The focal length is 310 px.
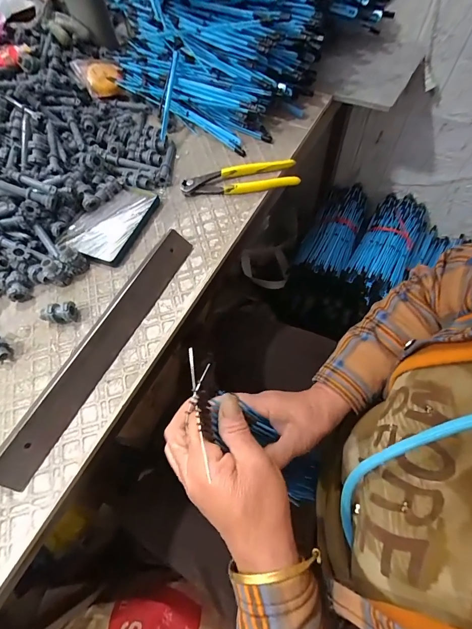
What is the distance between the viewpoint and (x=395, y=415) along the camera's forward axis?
260 mm

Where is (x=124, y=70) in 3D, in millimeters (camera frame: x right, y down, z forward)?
(-189, -414, 531)

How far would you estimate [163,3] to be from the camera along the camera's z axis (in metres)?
0.473

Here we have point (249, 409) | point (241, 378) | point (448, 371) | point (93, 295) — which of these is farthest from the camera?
point (241, 378)

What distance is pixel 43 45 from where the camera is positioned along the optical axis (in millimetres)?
536

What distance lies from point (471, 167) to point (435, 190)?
0.284 feet

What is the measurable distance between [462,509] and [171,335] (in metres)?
0.288

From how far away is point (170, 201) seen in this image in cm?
45.5

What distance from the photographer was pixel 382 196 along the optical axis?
0.850 metres

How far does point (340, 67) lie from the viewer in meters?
0.539

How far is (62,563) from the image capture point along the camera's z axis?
738 millimetres

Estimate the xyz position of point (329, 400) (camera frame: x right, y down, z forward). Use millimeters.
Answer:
(97, 89, 323)

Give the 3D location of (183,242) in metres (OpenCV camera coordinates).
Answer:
(-0.067, -0.093, 0.403)

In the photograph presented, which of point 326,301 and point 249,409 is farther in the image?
point 326,301

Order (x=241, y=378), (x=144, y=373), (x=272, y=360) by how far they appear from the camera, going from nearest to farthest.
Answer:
1. (x=144, y=373)
2. (x=272, y=360)
3. (x=241, y=378)

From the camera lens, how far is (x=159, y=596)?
1.948ft

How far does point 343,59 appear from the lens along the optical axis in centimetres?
54.3

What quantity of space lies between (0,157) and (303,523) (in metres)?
0.668

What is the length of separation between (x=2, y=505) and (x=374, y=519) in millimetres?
329

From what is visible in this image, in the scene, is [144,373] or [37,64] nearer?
[144,373]

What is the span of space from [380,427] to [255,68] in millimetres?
495

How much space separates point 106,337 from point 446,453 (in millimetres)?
328

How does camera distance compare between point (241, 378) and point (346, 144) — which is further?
point (346, 144)
